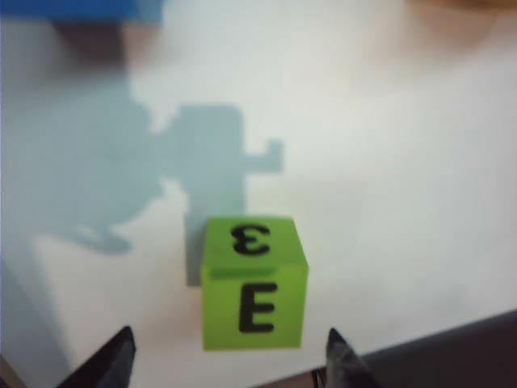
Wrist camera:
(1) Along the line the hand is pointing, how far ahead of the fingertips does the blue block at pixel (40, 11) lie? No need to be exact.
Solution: 3 inches.
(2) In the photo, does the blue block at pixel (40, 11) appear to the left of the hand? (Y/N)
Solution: Y.
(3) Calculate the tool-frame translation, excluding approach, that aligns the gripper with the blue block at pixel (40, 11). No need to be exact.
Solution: Left 3 inches, then up 3 inches.
